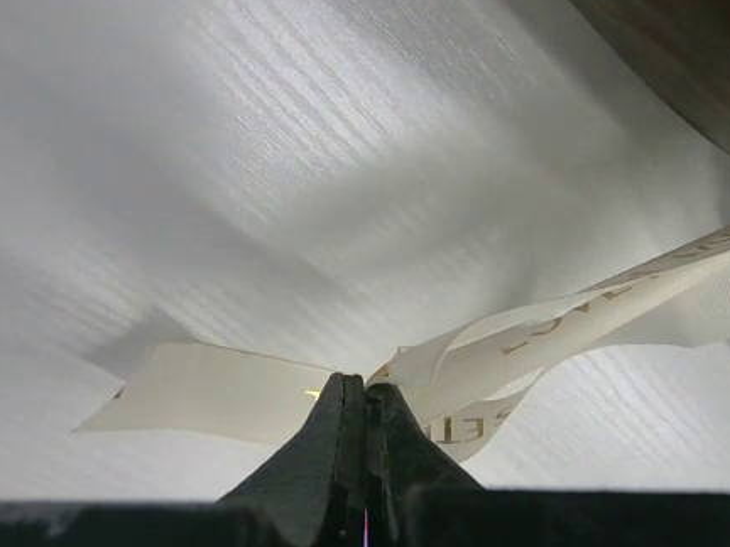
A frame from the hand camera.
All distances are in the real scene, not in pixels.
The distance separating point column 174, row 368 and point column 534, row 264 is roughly 11.0 cm.
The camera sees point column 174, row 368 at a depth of 18.2 cm.
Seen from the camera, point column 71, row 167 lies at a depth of 15.6 cm.
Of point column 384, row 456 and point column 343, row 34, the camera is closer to point column 384, row 456.
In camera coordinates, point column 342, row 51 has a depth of 16.4 cm.
